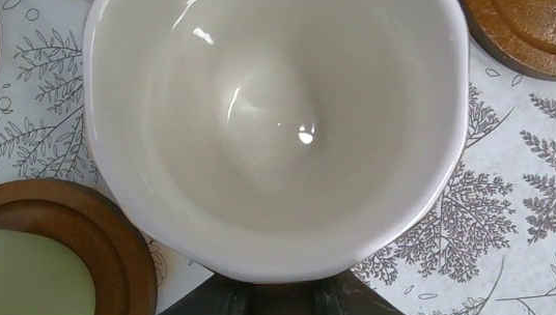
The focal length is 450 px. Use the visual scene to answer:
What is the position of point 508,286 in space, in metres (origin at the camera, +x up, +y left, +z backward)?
(-0.063, -0.113, -0.208)

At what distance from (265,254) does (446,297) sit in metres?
0.148

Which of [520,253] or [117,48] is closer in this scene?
[117,48]

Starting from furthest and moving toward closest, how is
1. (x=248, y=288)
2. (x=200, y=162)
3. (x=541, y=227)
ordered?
1. (x=541, y=227)
2. (x=200, y=162)
3. (x=248, y=288)

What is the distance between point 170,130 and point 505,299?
184 millimetres

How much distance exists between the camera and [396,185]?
0.105m

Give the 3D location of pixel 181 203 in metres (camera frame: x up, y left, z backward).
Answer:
(-0.011, 0.023, -0.107)

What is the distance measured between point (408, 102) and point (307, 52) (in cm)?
3.2

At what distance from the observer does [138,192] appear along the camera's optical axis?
0.328ft

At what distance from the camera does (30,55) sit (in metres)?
0.225

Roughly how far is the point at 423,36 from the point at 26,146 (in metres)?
0.200

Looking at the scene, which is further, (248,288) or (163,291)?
(163,291)

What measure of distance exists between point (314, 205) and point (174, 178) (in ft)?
0.118

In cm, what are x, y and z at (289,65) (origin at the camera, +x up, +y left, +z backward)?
(2.5, -0.4, -12.8)

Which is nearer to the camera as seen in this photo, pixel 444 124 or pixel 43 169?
pixel 444 124

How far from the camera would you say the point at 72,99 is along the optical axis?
0.223m

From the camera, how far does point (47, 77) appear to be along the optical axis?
0.224 meters

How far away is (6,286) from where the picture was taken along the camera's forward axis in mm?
149

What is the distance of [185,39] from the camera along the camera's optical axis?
0.117 meters

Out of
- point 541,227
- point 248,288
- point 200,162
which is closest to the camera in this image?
point 248,288

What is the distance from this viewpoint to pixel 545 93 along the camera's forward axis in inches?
8.17

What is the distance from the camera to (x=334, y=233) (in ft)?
0.339

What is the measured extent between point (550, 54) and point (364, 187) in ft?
0.469
